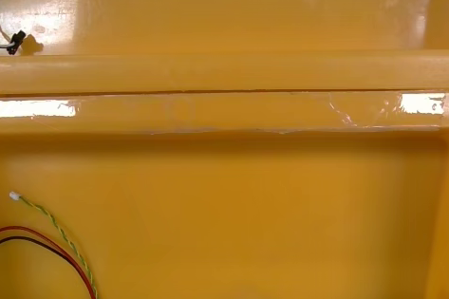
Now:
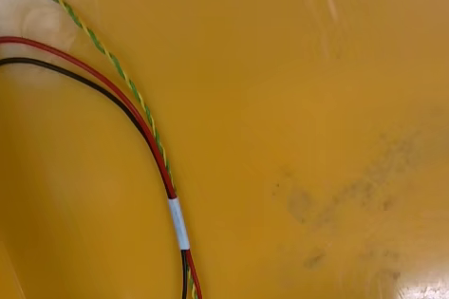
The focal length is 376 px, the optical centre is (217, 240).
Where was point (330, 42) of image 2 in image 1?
[189, 249]
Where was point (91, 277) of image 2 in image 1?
out of view
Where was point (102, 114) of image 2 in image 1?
[63, 269]
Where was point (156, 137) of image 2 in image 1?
[92, 284]
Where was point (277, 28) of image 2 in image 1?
[161, 239]
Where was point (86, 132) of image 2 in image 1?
[53, 277]
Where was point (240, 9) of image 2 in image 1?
[141, 228]
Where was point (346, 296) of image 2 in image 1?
out of view
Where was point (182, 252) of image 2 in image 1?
out of view
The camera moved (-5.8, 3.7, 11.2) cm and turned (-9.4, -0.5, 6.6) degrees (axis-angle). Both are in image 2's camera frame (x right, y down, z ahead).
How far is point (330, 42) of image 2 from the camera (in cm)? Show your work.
Same point in image 1: (189, 249)
Lens distortion: small
With the camera's turn undone = (189, 249) rotated by (9.4, 0.5, -6.6) degrees = (190, 190)
Disparity in y = 190 - 42 = 148 px
Pixels from centre = 190 - 240 = -50 px
Depth = (focal length * move down - pixels from centre * move ahead) / disparity = (376 * 3.7 - (-50) * 11.2) / 148 = (1391.2 - (-560)) / 148 = 1951.2 / 148 = 13.2 cm
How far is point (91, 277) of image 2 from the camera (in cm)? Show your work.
Same point in image 1: out of view, so can't triangulate
Depth by eye ≈ 17.4 cm
